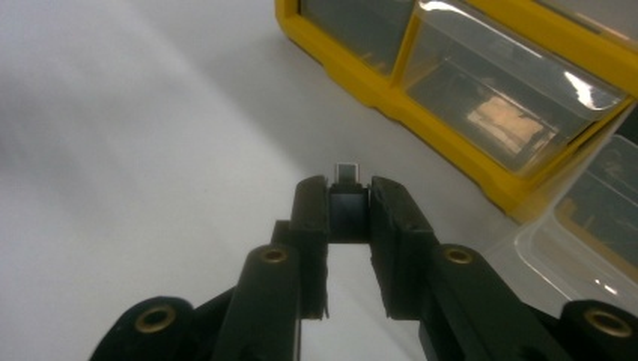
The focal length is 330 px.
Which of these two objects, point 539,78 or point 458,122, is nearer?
point 539,78

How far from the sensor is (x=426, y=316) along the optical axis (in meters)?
0.07

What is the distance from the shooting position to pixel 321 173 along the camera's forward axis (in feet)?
0.79

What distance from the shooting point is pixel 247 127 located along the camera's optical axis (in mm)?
258

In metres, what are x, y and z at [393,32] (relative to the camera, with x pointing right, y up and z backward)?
(0.054, 0.107, -0.235)

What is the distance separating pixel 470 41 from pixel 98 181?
0.821 ft

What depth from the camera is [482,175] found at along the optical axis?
0.23 metres

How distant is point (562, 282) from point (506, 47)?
14.5 centimetres

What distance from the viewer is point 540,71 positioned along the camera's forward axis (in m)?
0.16

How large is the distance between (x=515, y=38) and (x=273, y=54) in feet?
0.67

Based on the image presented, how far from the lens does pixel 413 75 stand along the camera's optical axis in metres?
0.24

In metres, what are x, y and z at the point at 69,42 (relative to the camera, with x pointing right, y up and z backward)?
(-0.223, 0.123, -0.291)

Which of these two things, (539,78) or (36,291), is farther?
(36,291)

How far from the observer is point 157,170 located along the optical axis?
0.757 feet

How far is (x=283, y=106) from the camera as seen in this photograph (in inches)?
10.70

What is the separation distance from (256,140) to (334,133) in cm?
6.2

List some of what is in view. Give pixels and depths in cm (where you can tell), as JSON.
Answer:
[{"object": "small dark block", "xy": [346, 209], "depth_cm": 9.3}, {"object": "organiser", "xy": [452, 142], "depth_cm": 23.5}, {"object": "white bench", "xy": [149, 136], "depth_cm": 24.5}, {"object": "clear drawer", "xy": [580, 226]}]

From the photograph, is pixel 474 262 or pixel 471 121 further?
pixel 471 121
